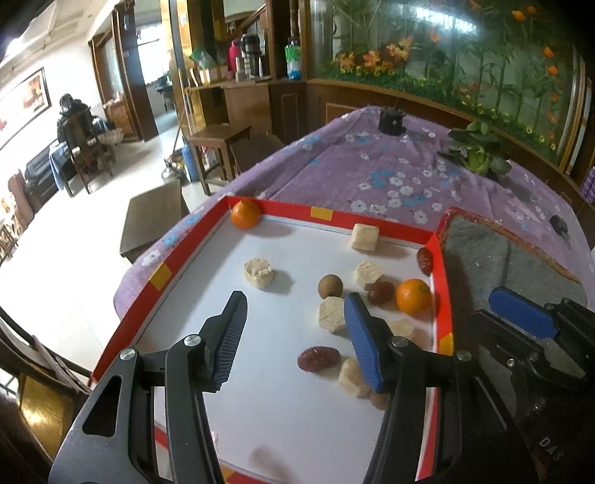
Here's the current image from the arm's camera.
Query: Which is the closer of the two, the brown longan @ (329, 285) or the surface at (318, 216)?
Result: The brown longan @ (329, 285).
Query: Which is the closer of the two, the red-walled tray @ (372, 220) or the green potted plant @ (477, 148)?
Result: The red-walled tray.
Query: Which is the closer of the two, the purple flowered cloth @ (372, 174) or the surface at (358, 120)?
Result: The purple flowered cloth @ (372, 174).
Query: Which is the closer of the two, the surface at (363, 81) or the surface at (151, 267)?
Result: The surface at (151, 267).
